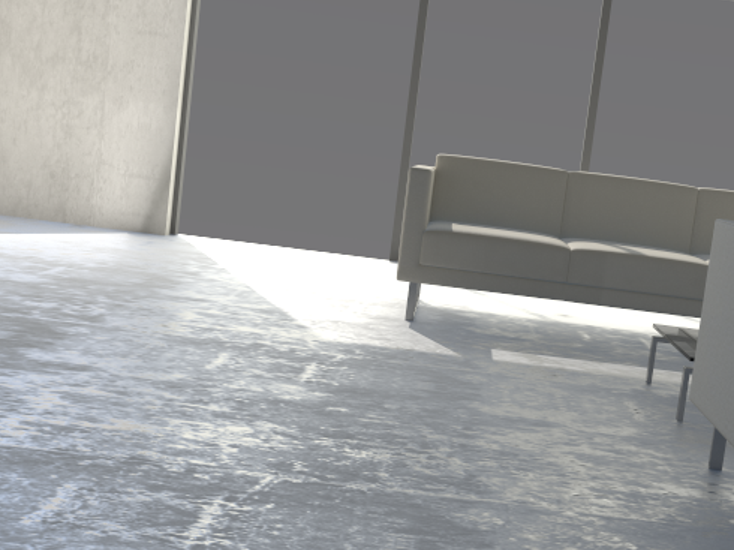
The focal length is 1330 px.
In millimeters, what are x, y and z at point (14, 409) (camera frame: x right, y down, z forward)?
(-757, 293, 2954)

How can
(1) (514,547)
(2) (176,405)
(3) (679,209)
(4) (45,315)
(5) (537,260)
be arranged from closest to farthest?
(1) (514,547), (2) (176,405), (4) (45,315), (5) (537,260), (3) (679,209)

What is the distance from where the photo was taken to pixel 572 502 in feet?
8.69

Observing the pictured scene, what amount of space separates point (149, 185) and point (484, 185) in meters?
2.57

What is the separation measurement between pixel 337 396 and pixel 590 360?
1459 mm

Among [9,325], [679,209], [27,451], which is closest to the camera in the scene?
[27,451]

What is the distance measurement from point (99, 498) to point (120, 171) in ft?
17.7

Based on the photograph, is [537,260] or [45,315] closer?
[45,315]

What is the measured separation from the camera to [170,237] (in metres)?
7.54

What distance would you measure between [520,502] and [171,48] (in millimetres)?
5368

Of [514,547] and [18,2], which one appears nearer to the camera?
[514,547]

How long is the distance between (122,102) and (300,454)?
5.07 meters

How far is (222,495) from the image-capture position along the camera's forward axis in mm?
2447

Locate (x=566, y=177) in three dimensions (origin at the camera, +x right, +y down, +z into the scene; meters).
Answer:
(0.86, -0.42, 5.67)

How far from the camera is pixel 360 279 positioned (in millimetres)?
6504

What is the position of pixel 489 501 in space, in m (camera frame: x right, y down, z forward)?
(0.24, 0.45, 2.60)

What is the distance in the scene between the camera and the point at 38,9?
7.55 metres

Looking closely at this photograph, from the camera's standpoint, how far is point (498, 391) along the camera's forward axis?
3.83 m

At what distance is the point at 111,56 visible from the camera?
24.7 ft

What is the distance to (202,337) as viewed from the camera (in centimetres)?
420

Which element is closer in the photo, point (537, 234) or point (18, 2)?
point (537, 234)

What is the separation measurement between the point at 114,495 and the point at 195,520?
186 mm

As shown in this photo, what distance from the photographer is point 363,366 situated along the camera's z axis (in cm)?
401
